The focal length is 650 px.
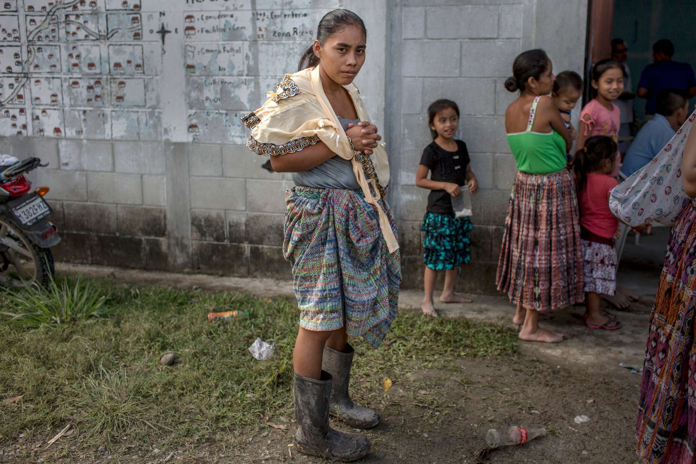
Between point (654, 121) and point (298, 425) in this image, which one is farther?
point (654, 121)

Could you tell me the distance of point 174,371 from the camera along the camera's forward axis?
370 centimetres

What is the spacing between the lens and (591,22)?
183 inches

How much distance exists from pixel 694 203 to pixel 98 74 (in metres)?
4.81

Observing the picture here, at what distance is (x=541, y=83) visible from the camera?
13.0 ft

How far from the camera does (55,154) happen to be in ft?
19.0

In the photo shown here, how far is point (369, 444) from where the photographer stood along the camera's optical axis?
2.94 meters

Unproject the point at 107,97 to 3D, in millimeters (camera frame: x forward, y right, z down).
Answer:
(5566, -2077, -1161)

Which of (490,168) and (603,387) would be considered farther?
(490,168)

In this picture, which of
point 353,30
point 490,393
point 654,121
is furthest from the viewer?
point 654,121

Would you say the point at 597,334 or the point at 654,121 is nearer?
the point at 597,334

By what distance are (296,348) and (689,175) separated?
5.58 ft

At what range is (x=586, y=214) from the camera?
14.2 ft

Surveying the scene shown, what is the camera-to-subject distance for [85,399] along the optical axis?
333 cm

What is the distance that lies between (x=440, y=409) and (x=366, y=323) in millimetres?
886

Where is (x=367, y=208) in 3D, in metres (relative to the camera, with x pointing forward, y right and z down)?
(2.78, 0.09, -0.10)

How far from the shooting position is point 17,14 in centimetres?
564

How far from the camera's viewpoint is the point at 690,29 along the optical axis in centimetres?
943

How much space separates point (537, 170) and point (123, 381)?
2.76 metres

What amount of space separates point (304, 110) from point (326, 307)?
0.82 m

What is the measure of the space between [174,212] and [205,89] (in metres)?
1.10

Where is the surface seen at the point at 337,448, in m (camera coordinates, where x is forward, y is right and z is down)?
(2.86, -0.05, 0.96)

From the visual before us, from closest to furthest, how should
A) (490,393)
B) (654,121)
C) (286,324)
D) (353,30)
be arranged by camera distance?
(353,30) → (490,393) → (286,324) → (654,121)
